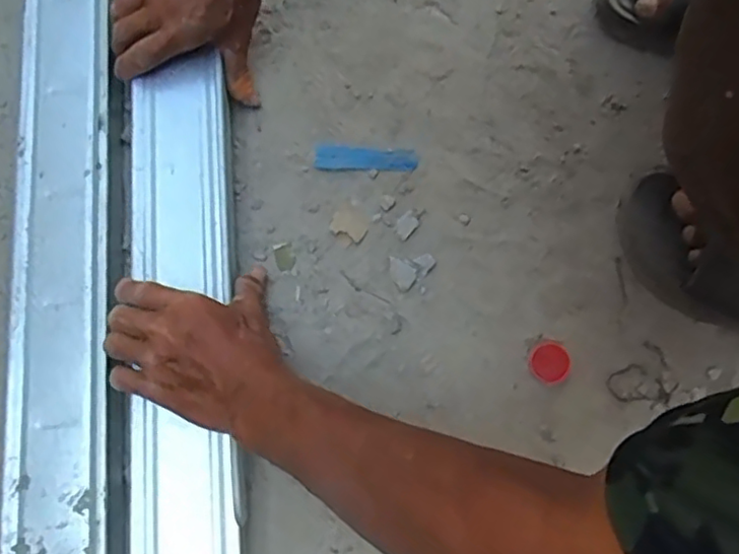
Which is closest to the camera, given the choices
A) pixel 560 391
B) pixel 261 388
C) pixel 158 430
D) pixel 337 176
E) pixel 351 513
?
pixel 351 513

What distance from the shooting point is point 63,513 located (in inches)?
17.35

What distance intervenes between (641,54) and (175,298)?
463 millimetres

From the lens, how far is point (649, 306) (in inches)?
20.56

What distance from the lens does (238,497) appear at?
0.438m

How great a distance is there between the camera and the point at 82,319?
48.1cm

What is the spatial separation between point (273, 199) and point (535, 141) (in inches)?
9.28

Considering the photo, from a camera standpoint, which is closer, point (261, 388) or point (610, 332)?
point (261, 388)

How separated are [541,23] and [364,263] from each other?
0.950 ft

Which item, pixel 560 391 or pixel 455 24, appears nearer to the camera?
pixel 560 391

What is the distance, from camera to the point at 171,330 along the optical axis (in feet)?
1.395

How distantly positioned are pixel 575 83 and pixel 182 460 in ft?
1.507

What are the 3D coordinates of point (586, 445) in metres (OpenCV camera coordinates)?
(0.168, 0.131, 0.494)

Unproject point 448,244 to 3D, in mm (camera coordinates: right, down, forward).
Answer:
(66, -28, 533)

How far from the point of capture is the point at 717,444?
0.201 m

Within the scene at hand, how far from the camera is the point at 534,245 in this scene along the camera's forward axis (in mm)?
535

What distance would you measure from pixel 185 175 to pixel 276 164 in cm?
8.5

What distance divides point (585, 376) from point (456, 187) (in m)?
0.189

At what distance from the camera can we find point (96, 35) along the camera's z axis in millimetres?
555

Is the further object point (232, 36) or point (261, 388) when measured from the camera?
point (232, 36)

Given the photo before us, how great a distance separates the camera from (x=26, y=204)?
0.500 metres

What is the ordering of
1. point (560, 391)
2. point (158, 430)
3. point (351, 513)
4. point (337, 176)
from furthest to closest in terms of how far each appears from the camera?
point (337, 176)
point (560, 391)
point (158, 430)
point (351, 513)

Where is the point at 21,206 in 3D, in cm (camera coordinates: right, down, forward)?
(-27.2, -5.5, 49.9)
